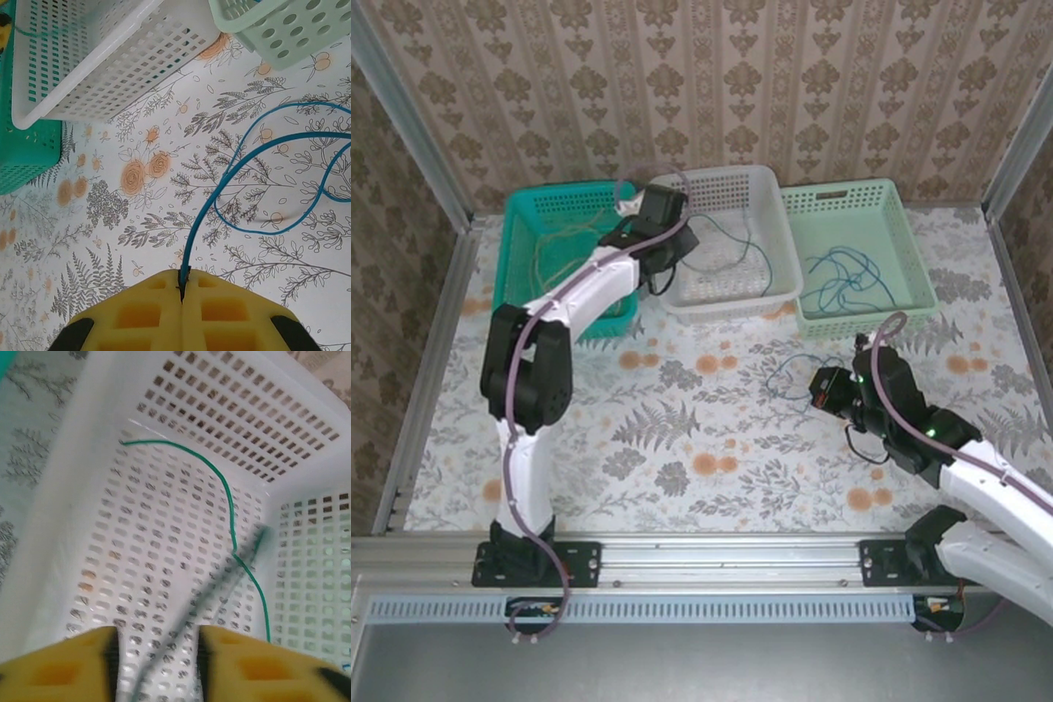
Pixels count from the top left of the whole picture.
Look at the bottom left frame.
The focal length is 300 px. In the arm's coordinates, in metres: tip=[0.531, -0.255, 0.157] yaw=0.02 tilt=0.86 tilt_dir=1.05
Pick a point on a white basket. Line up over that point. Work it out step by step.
White basket: pixel (48, 546)
Spot straight below the gripper: (61, 623)
Offset right in the image ≈ -0.030 m
Offset up in the image ≈ 0.032 m
Image right, in the arm's axes = (cos(yaw), sin(yaw)) = (cos(0.02), sin(0.02)) = (1.000, 0.020)
Image up, in the arm's axes = (-sin(yaw), cos(yaw)) = (-0.020, 1.000)
Move = offset right × image right + offset up × image up = -0.030 × (1.000, 0.020) + 0.032 × (-0.020, 1.000) = (-0.031, 0.031) m
New position = tip + move = (0.531, -0.255) + (-0.031, 0.031) = (0.500, -0.224) m
Distance to move = √((-0.031)² + 0.031²) = 0.044 m
Lined up to begin with (within 0.02 m)? 0.044 ≥ 0.02, so no
